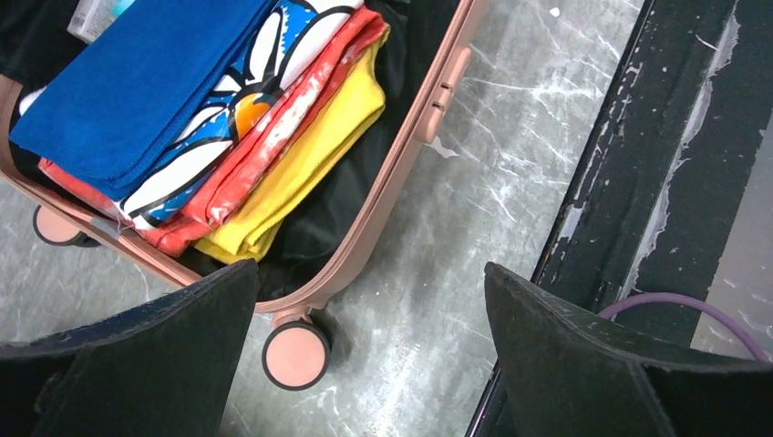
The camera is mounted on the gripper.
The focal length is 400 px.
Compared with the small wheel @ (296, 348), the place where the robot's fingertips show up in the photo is higher.
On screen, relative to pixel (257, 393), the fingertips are higher.
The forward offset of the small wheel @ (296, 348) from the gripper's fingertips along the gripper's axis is 3.9 centimetres.
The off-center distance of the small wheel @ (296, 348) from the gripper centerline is 6.6 centimetres left.
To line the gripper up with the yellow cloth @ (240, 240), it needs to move 11.4 centimetres left.
